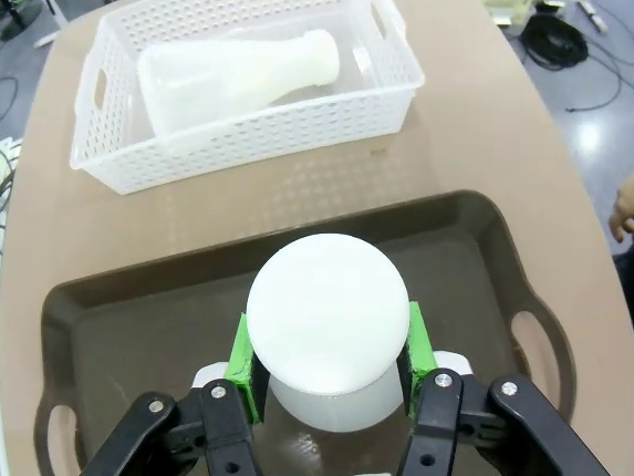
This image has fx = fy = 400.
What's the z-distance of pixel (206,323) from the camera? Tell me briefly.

Pixel (206,323) lies at roughly 30 cm from the camera.

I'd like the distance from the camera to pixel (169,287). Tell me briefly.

Judging by eye, pixel (169,287) is 31 cm from the camera.

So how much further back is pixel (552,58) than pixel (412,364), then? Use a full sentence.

The depth of pixel (552,58) exceeds that of pixel (412,364) by 124 cm.

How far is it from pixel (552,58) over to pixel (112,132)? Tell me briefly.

The 3D distance between pixel (552,58) and pixel (112,132) comes to 167 cm.

